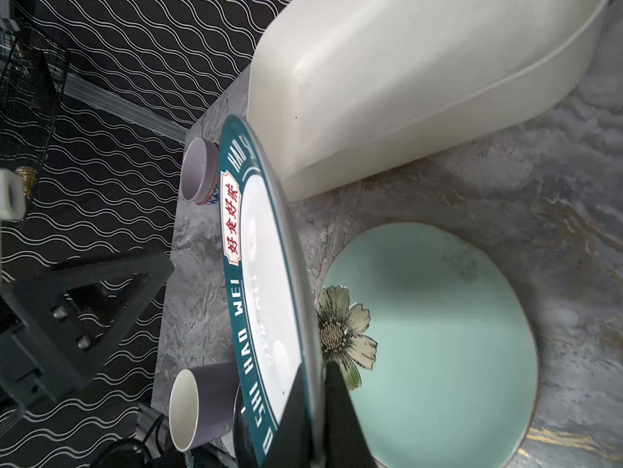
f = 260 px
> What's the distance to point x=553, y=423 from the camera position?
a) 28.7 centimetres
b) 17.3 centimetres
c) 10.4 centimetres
b) 17.3 centimetres
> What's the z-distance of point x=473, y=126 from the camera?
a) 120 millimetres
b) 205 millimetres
b) 205 millimetres
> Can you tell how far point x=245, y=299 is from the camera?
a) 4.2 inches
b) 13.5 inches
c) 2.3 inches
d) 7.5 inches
d) 7.5 inches
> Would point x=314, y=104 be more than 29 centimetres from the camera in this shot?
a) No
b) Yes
b) Yes
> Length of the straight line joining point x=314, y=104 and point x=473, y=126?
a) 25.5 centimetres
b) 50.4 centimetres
a) 25.5 centimetres
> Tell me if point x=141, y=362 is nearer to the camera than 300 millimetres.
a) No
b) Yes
a) No
